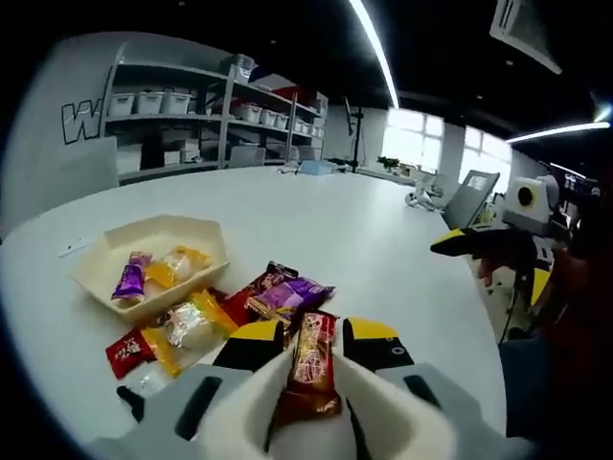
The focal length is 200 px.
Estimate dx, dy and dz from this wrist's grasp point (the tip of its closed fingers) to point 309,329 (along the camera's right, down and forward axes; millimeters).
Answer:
(2, 21, 13)

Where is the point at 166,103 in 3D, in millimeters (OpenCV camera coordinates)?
(-1411, -1244, 1291)

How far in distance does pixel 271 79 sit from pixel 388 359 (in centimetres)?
420.4

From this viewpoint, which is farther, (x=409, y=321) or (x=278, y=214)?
(x=278, y=214)

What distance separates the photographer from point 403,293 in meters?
0.214

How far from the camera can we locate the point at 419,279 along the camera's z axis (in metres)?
0.246

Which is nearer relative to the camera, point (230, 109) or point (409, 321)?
point (409, 321)

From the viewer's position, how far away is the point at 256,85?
7.010 feet

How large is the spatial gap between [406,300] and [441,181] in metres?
5.518

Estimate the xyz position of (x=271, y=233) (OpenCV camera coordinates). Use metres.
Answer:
(-0.066, 0.004, 0.335)

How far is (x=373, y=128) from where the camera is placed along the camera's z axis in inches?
196.23

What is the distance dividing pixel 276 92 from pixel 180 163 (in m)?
2.421

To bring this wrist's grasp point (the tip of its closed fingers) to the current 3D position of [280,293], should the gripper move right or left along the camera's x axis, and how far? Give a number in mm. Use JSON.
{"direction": "left", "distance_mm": 24}

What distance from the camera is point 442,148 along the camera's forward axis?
13.984ft

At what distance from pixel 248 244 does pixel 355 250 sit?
162mm

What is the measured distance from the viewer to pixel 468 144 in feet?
12.631

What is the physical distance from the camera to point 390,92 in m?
3.364

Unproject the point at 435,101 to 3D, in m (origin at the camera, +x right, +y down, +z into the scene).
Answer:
(2.964, -3.101, 3.425)

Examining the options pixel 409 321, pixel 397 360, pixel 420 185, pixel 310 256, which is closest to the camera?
pixel 397 360

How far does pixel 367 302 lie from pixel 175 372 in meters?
0.187

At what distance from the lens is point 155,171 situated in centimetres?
149.7

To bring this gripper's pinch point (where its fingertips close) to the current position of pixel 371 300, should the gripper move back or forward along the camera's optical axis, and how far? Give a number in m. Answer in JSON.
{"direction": "forward", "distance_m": 0.077}

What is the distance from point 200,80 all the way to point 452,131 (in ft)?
18.688

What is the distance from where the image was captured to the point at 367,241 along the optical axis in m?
0.349

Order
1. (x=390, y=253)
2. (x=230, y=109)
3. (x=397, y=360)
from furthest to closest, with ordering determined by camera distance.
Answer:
(x=230, y=109) → (x=390, y=253) → (x=397, y=360)

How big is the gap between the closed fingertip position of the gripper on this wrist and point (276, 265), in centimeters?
9.6

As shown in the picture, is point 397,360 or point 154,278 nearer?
point 397,360
